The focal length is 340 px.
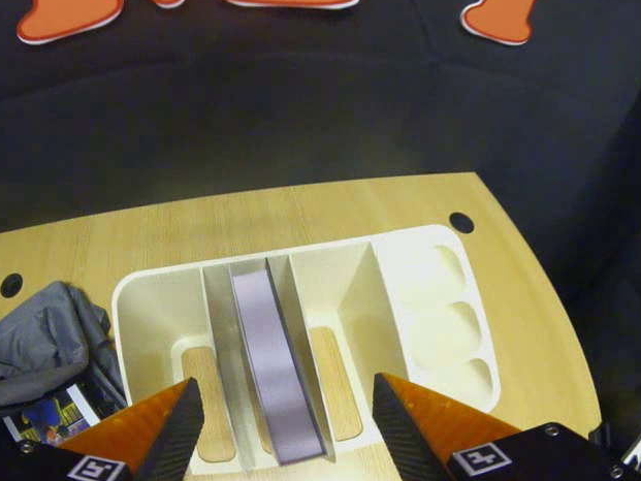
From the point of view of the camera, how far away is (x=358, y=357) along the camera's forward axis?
1.327 feet

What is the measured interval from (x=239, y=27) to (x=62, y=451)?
38.5cm

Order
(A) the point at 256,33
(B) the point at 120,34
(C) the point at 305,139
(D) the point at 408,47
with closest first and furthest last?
(B) the point at 120,34
(A) the point at 256,33
(D) the point at 408,47
(C) the point at 305,139

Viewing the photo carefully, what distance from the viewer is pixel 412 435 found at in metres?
0.092

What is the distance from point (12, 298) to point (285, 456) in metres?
0.549

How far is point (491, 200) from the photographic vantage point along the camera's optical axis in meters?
0.709

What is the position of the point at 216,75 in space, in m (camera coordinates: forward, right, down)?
(0.321, -0.111, -0.215)

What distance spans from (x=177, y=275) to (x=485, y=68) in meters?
0.530

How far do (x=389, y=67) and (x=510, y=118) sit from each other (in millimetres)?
326

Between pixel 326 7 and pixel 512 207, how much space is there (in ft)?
2.742

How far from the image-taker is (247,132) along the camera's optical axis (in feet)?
1.418

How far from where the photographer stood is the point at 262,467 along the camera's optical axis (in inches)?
12.05

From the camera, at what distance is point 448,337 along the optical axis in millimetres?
312

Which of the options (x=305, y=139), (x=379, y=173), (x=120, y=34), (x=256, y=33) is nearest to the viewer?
(x=120, y=34)

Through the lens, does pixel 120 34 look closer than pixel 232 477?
Yes

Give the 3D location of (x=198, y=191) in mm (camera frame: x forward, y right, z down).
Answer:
(534, -206, -97)

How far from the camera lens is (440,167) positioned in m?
0.672

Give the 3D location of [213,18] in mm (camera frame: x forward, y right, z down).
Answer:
(246, -95, -253)

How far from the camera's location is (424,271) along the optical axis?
33.1cm

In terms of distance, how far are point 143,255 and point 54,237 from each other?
0.204 meters

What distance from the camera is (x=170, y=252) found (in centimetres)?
49.3

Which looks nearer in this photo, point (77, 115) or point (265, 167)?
point (77, 115)
